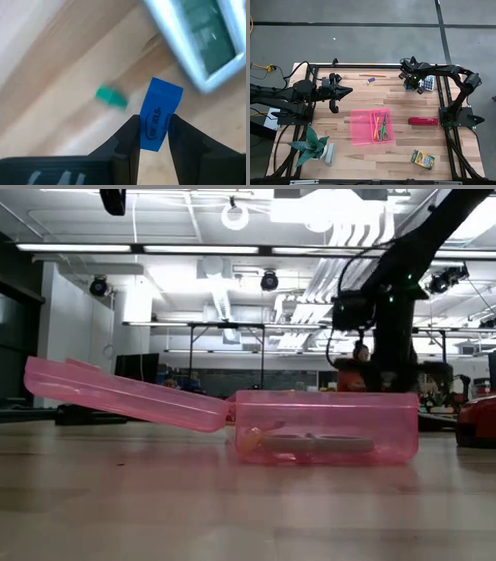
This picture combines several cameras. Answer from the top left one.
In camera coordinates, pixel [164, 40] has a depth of 11.0 cm.
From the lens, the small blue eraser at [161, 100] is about 9.4 cm away.
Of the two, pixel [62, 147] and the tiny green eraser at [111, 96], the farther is pixel [62, 147].
